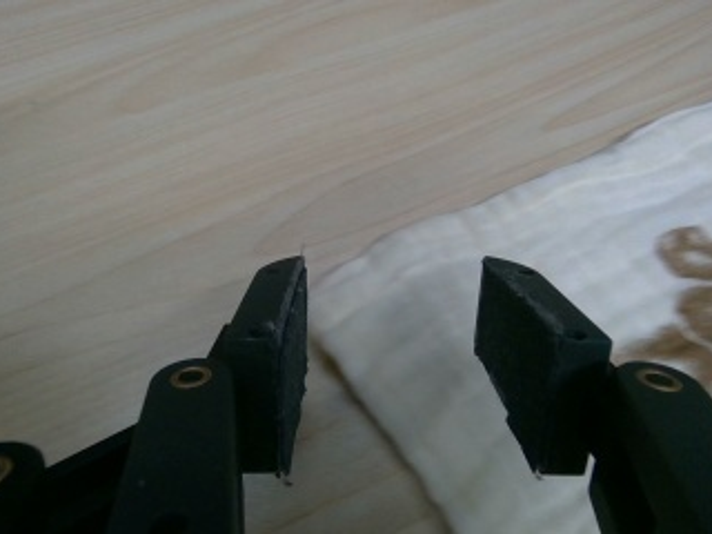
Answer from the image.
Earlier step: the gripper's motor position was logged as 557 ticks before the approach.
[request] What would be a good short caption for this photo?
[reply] Gripper above a white cloth
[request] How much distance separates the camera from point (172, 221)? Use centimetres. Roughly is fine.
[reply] 14 cm
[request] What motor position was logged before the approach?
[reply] The logged motor position was 557 ticks.
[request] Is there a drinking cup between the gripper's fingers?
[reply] No, there isn't.
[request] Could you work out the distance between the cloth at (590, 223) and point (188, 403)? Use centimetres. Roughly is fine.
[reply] 12 cm
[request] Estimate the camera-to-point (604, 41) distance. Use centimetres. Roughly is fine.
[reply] 18 cm
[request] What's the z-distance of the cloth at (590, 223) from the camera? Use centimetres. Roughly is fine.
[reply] 14 cm
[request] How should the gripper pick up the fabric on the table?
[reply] Pinch it gently near a corner or edge and lift slowly so it doesn't slip.
